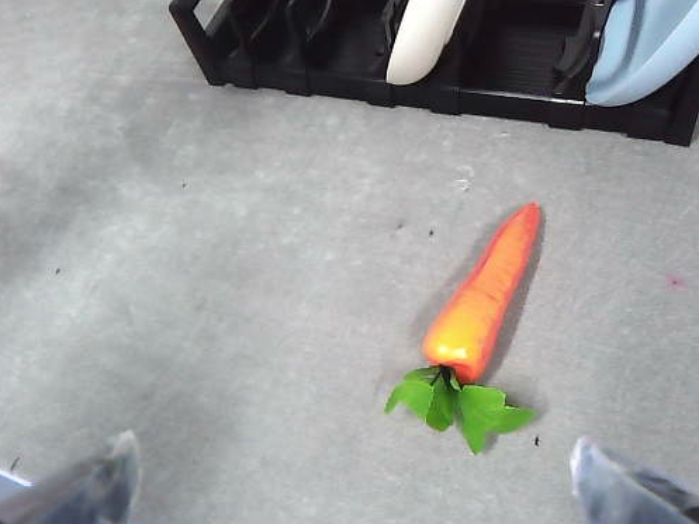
1. How far must the fingertips go to be at the carrot seen at (480, 297) (metres)? Reply in plain English.
0.261 meters in a straight line.
